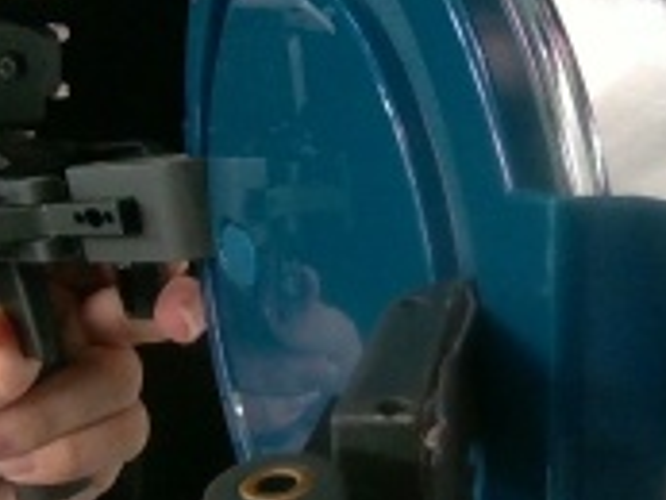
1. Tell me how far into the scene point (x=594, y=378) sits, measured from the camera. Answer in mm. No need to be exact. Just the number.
84
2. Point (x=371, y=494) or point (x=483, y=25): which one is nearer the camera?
point (x=371, y=494)
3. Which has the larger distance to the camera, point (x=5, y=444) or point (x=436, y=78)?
point (x=5, y=444)
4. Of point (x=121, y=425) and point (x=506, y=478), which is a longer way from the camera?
point (x=121, y=425)
